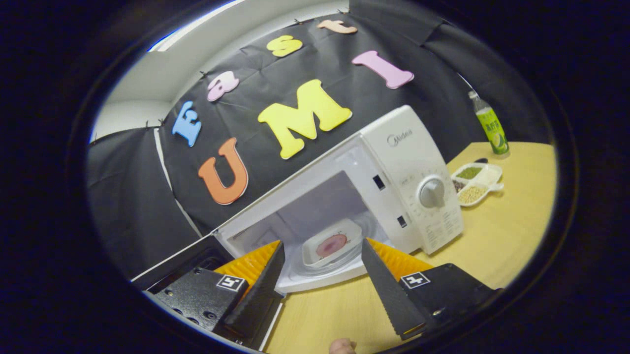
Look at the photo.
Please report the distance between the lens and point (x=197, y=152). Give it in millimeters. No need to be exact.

629

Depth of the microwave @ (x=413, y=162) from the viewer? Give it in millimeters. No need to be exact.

155

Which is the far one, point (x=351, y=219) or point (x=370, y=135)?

point (x=351, y=219)

